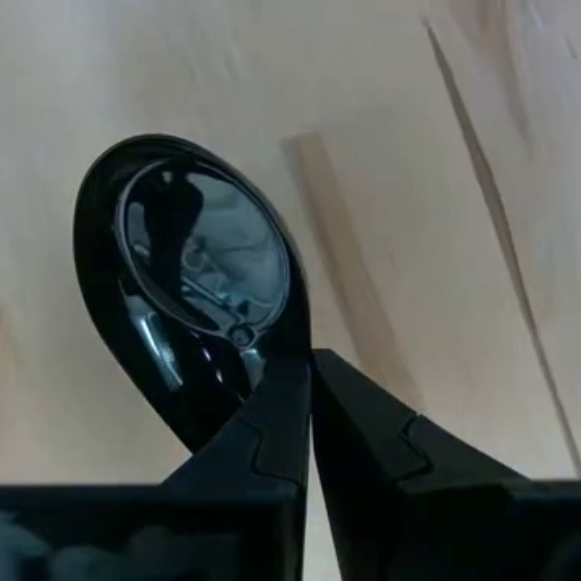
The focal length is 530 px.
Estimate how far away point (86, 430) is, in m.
0.147
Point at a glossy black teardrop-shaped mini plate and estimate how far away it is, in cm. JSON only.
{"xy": [188, 267], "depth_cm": 11.0}
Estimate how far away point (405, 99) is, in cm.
13.1
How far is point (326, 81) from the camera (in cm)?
13.2
